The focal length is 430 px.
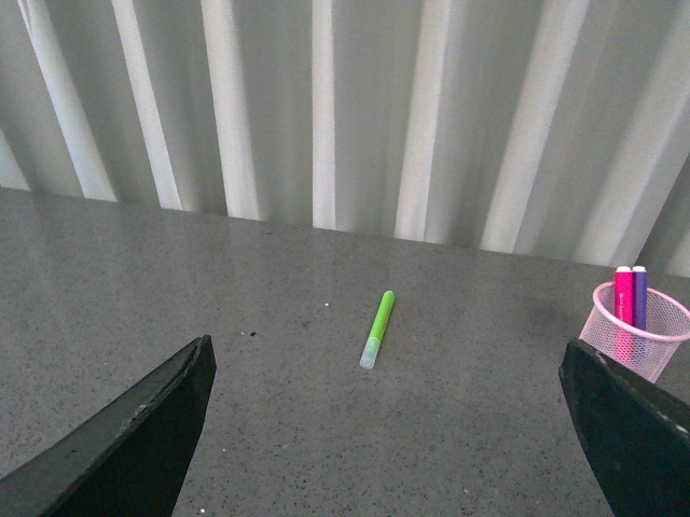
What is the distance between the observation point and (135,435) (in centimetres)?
6.8

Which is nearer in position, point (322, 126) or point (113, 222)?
point (322, 126)

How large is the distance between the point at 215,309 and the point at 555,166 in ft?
1.69

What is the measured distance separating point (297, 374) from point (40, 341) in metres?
0.29

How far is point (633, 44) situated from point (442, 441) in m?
0.55

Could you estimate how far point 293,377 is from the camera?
0.45 meters

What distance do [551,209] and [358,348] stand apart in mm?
405

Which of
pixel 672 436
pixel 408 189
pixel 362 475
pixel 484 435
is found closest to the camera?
pixel 672 436

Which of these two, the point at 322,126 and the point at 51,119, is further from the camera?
the point at 51,119

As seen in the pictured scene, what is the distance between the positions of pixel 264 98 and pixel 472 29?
307mm

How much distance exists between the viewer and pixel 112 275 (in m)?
0.59

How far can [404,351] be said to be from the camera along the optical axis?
48.8 cm

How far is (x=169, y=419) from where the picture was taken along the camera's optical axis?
0.08 metres

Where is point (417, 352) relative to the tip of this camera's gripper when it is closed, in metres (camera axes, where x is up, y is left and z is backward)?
(-0.078, -0.073, -0.386)

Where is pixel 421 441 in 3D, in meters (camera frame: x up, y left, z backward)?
(-0.160, -0.069, -0.389)

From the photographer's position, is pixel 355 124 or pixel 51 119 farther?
pixel 51 119

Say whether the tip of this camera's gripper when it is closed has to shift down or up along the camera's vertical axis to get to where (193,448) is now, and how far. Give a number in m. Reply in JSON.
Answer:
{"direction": "down", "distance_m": 0.017}

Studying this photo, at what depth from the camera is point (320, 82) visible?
1.964 feet

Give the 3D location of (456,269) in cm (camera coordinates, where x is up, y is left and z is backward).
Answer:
(-0.8, -16.7, -64.3)

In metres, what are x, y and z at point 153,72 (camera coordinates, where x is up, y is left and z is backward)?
(0.284, 0.283, -0.631)

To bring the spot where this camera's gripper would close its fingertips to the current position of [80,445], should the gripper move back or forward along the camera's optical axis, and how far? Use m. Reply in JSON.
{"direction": "back", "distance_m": 0.037}

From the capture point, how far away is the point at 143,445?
0.233 ft

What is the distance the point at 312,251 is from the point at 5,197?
60.9 centimetres

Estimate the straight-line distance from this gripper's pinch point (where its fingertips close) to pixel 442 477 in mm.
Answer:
310

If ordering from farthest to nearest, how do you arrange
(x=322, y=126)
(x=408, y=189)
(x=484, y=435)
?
(x=408, y=189), (x=322, y=126), (x=484, y=435)

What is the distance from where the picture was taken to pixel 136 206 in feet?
2.59

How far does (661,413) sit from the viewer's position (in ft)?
0.24
